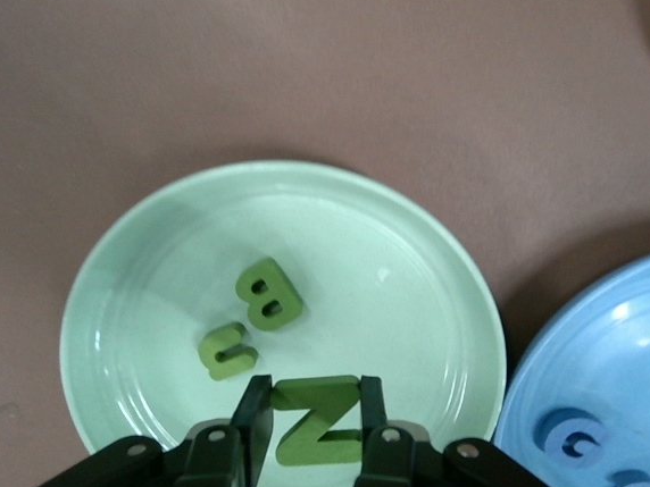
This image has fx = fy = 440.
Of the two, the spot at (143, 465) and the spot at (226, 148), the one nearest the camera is the spot at (143, 465).
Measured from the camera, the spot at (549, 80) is 18.5 centimeters away.
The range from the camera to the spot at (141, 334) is 21.4 centimeters.
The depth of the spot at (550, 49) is 18.2 centimeters.
